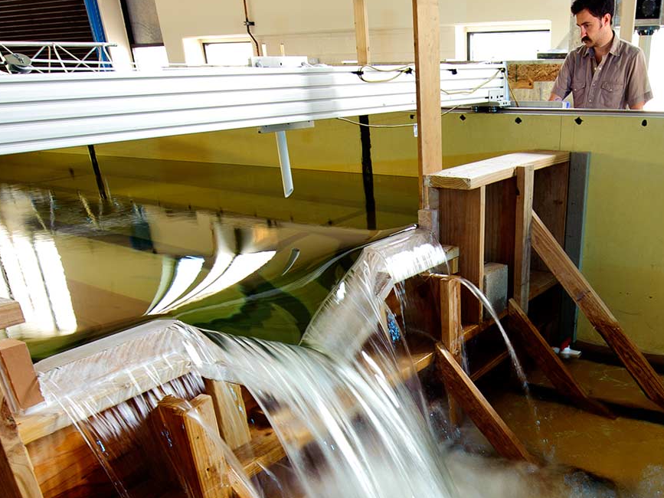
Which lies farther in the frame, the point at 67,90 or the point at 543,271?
the point at 543,271

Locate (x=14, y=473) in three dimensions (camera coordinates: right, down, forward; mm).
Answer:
(-532, 399, 1149)

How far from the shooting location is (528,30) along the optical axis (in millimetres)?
4681

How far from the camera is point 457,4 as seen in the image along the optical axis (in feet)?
15.8

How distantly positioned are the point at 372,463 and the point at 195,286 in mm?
1001

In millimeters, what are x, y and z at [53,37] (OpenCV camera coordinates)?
(-3243, -2608, 7876)

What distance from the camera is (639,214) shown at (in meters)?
2.45

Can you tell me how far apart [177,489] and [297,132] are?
2.65 meters

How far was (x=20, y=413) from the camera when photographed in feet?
4.20

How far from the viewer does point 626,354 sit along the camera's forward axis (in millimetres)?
2275

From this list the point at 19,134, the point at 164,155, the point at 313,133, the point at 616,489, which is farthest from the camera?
the point at 164,155

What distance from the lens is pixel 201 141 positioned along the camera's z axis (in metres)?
4.75

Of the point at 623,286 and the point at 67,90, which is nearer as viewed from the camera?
the point at 67,90

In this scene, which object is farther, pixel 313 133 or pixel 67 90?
pixel 313 133

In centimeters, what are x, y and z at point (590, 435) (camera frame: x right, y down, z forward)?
(114, 82, 227)

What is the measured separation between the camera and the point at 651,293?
8.43 ft

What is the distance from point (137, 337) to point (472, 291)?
126 cm

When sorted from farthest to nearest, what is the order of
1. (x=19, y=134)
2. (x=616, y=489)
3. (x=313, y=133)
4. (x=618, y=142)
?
(x=313, y=133) > (x=618, y=142) > (x=616, y=489) > (x=19, y=134)

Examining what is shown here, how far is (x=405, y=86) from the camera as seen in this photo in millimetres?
2424

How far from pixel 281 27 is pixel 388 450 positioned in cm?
532

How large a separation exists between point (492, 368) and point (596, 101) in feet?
5.34

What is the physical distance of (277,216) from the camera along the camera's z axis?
3211mm

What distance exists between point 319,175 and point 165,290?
1738mm
